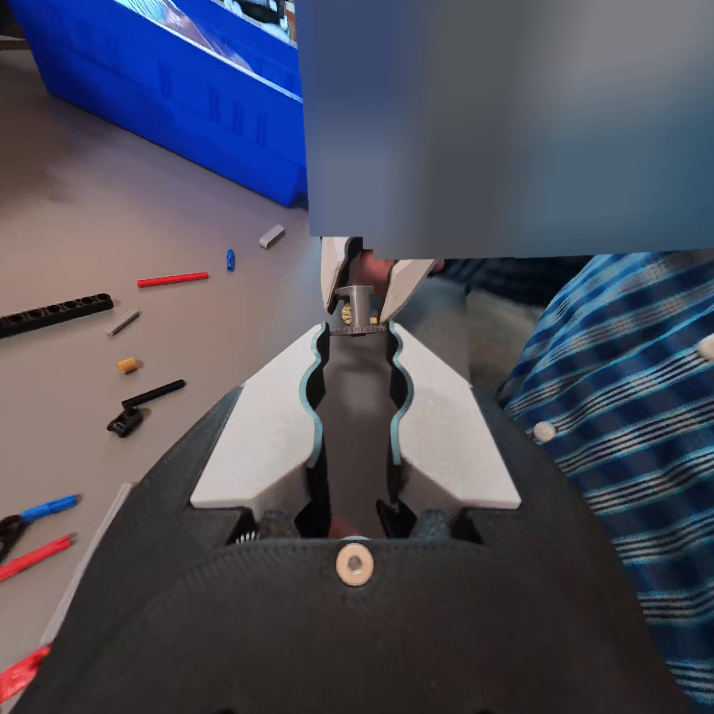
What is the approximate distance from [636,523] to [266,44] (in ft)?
1.95

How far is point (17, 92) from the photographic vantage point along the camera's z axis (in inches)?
11.44

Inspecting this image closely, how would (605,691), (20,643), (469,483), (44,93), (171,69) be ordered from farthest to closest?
(44,93), (171,69), (20,643), (469,483), (605,691)

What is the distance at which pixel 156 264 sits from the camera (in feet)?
0.75

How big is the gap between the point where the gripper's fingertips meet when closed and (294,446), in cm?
8.7

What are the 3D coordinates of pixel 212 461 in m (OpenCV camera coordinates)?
(-0.034, 0.025, 0.070)

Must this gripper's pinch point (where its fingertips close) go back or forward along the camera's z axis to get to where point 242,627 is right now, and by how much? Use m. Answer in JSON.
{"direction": "back", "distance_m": 0.109}

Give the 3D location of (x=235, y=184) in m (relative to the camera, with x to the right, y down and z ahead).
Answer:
(-0.136, -0.192, 0.334)

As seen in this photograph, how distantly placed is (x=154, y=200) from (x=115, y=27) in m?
0.14

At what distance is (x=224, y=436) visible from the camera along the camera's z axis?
7.7 cm

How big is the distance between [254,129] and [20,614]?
1.179 feet

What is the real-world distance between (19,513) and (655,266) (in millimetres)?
321

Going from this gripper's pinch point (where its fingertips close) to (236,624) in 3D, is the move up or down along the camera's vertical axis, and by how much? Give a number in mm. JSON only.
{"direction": "down", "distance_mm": 54}

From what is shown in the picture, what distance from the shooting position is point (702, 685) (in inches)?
4.16

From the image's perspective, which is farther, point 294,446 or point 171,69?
point 171,69

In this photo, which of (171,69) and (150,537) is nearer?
(150,537)

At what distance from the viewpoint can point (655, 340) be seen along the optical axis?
0.487ft

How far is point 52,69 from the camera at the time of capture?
0.948 feet

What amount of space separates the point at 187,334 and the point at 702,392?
272 mm

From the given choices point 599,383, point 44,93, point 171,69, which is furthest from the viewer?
point 44,93

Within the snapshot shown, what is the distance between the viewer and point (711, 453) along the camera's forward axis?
0.387 feet

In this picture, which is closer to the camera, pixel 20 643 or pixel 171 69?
pixel 20 643

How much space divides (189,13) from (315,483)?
1.957ft

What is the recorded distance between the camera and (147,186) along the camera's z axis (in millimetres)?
278

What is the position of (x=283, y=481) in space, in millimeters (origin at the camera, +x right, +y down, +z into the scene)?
(-16, 28, 66)

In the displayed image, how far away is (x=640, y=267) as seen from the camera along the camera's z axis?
0.17 metres

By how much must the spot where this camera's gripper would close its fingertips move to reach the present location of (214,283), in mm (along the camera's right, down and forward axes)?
(-114, -43, 87)
